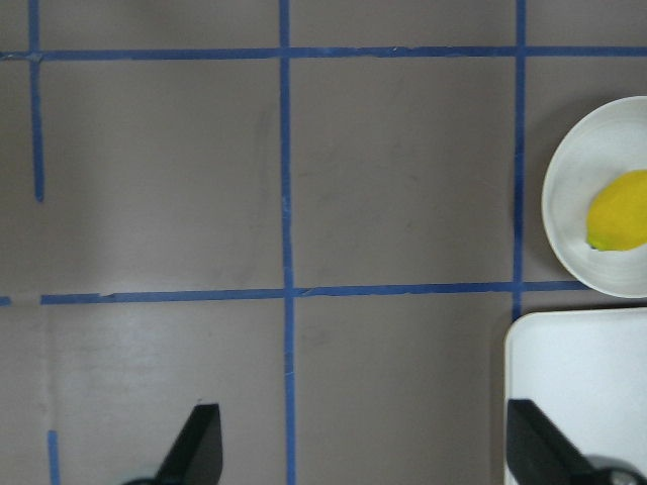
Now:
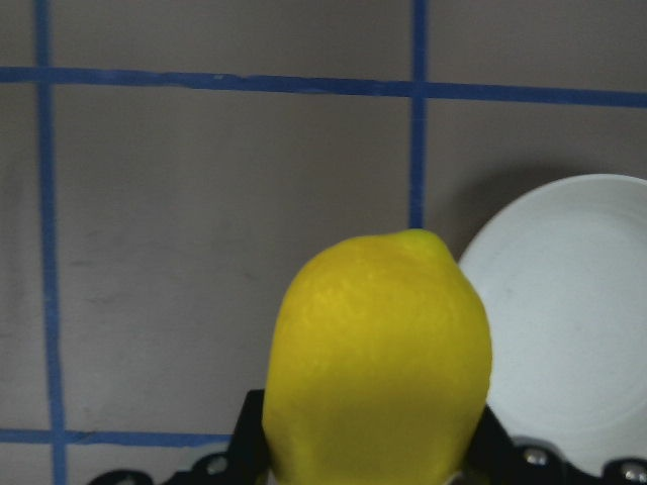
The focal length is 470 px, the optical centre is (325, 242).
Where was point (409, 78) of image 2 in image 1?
[515, 44]
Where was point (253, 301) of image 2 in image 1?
[417, 195]
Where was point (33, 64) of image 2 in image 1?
[278, 45]
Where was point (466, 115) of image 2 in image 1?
[551, 67]
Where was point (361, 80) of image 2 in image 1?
[484, 47]
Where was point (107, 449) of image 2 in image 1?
[322, 299]
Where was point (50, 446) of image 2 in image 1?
[283, 299]
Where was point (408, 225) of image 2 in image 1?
[515, 138]
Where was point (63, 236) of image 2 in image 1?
[293, 157]
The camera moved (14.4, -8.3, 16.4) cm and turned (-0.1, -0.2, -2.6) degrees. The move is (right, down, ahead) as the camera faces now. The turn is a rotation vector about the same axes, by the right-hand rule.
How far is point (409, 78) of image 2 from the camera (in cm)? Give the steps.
In image 1: (515, 44)
Lens distortion: small
With the camera's turn undone = (515, 44) rotated by (0.1, 0.2, 2.6) degrees = (526, 52)
Parallax in x = 526 − 409 = 117 px
Pixels from centre = 526 − 325 = 201 px
Depth = (focal length × move right − pixels from centre × move ahead) ÷ parallax = (470 × 14.4 − 201 × 16.4) ÷ 117 = (6768 − 3296.4) ÷ 117 = 3471.6 ÷ 117 = 29.7 cm
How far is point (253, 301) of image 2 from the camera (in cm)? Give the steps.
In image 1: (417, 195)
Lens distortion: small
With the camera's turn undone = (417, 195) rotated by (0.1, 0.2, 2.6) degrees = (421, 198)
Parallax in x = 421 − 253 = 168 px
Pixels from centre = 421 − 325 = 96 px
Depth = (focal length × move right − pixels from centre × move ahead) ÷ parallax = (470 × 14.4 − 96 × 16.4) ÷ 168 = (6768 − 1574.4) ÷ 168 = 5193.6 ÷ 168 = 30.9 cm
